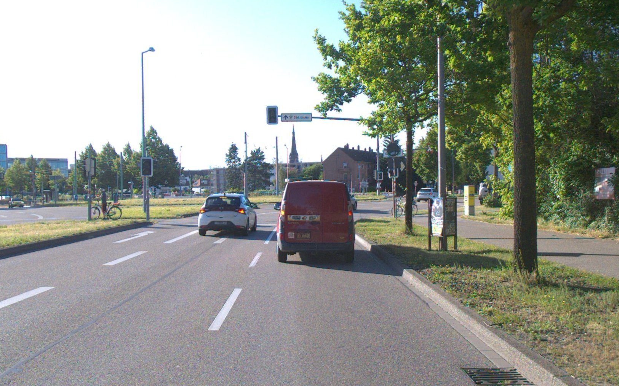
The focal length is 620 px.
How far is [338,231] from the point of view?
13057mm

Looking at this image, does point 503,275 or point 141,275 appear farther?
point 141,275

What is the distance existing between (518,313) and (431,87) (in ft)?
46.3

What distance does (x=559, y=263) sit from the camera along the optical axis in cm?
1107

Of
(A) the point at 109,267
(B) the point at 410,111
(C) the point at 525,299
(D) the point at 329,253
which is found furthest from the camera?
(B) the point at 410,111

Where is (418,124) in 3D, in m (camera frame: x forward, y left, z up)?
(21.27, -3.77, 2.26)

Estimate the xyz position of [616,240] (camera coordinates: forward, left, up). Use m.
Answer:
(15.20, -7.62, -1.11)

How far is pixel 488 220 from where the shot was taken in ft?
86.3

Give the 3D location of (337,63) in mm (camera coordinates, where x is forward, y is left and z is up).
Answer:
(18103, -826, 3644)

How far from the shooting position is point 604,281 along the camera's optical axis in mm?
9193

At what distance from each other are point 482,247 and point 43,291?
9822 mm

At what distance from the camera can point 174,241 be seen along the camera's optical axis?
19.4 meters

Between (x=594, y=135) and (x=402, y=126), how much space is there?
5732mm

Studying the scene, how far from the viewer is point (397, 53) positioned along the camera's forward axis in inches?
662

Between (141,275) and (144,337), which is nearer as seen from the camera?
(144,337)

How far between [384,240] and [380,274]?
5609mm

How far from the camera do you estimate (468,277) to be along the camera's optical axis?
33.3ft

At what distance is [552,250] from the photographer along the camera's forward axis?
44.5 feet

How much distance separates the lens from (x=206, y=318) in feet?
24.7

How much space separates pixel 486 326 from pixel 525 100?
589cm

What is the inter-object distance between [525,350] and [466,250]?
9103 mm

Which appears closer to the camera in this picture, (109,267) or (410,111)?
(109,267)

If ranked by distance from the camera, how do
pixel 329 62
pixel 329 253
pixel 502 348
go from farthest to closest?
pixel 329 62 → pixel 329 253 → pixel 502 348
